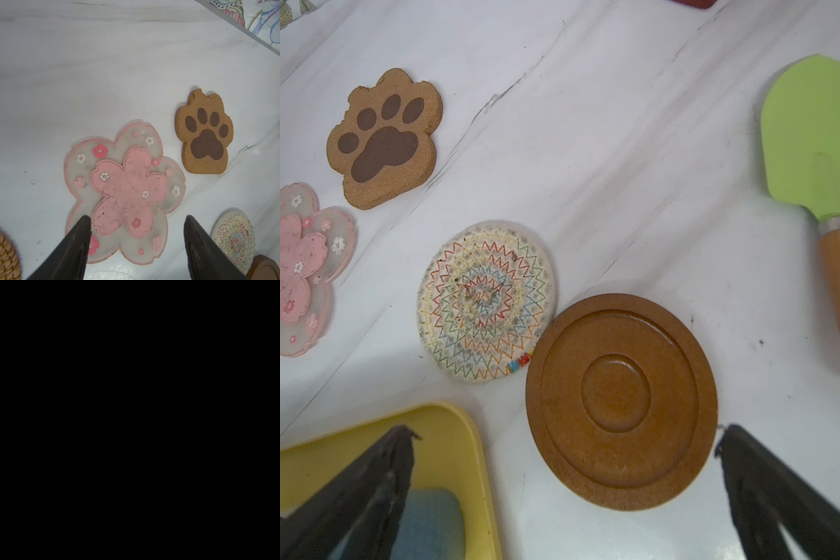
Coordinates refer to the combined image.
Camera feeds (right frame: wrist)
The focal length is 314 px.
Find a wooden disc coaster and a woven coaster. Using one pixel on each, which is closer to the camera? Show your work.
Wooden disc coaster: at (621, 399), depth ≈ 18.6 cm
Woven coaster: at (485, 300), depth ≈ 21.9 cm
Depths: 18.6 < 21.9
Closer to the camera: wooden disc coaster
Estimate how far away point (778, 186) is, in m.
0.182
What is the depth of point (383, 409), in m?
0.227
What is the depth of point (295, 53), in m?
0.348
